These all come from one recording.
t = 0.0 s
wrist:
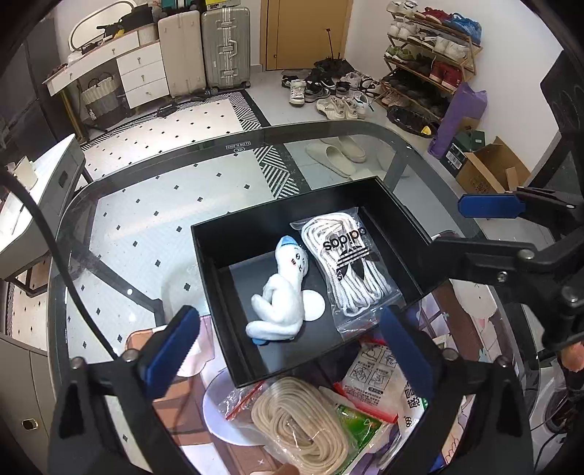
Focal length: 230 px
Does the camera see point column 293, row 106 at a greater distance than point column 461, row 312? Yes.
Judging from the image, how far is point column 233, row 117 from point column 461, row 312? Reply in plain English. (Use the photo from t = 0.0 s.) My estimate is 55.2 inches.
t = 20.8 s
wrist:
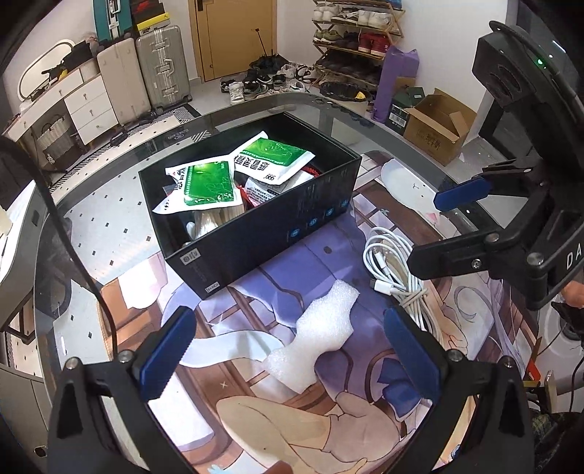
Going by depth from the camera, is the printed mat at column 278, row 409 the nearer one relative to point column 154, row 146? Yes.
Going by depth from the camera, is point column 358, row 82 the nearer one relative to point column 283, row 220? No.
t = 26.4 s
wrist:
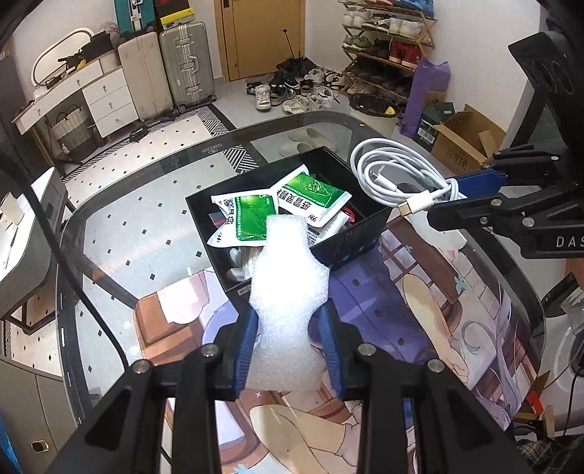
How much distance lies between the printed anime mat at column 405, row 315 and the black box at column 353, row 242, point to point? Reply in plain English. roughly 4.0 inches
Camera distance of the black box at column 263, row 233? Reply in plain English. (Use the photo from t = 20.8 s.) 6.7 inches or so.
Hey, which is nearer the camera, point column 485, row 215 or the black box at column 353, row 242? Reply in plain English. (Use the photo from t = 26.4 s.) Point column 485, row 215, it seems.
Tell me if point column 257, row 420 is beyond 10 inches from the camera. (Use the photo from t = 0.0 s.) No.
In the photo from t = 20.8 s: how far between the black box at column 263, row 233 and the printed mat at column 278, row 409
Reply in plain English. Looks like 5.4 inches.
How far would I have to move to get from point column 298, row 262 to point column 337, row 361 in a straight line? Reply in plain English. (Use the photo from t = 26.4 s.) My estimate is 2.1 inches.
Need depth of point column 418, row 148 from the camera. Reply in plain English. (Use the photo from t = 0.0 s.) Point column 418, row 148 sits about 31.3 inches away.
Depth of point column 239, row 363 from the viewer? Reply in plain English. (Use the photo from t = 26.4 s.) Roughly 2.9 inches from the viewpoint.
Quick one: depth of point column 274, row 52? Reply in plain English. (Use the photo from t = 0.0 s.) Close to 63.1 inches.
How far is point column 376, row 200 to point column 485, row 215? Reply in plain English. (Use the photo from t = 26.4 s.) About 2.8 inches, straight-line.
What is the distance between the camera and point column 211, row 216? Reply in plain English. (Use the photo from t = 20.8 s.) Roughly 6.6 inches.
